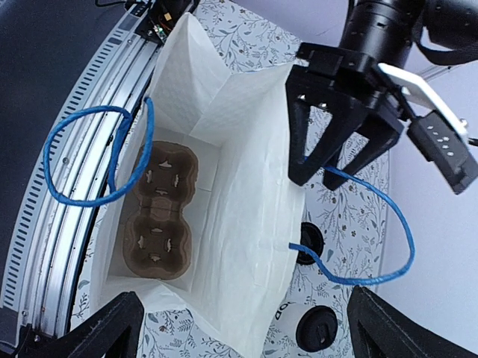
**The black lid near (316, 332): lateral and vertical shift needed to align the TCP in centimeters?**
12.7 cm right, 30.2 cm down

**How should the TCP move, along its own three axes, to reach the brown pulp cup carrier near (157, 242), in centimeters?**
13.7 cm left, 18.0 cm down, 25.2 cm forward

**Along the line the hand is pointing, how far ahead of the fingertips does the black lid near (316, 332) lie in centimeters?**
15.3 cm

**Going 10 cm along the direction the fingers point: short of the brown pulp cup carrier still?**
Yes

